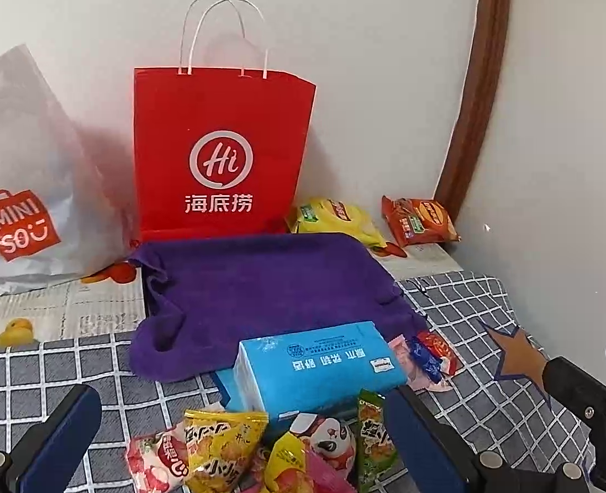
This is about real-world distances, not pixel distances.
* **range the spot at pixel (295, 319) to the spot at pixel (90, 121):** 41.9 cm
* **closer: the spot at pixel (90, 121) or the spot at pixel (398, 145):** the spot at pixel (90, 121)
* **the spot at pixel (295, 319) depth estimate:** 42.3 cm
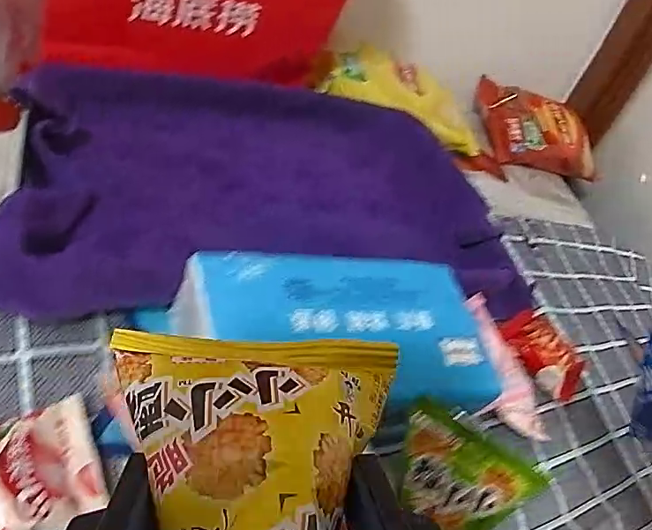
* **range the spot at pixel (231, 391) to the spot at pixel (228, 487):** 2.1 cm
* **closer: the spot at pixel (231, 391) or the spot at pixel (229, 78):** the spot at pixel (231, 391)
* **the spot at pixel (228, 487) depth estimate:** 9.3 cm
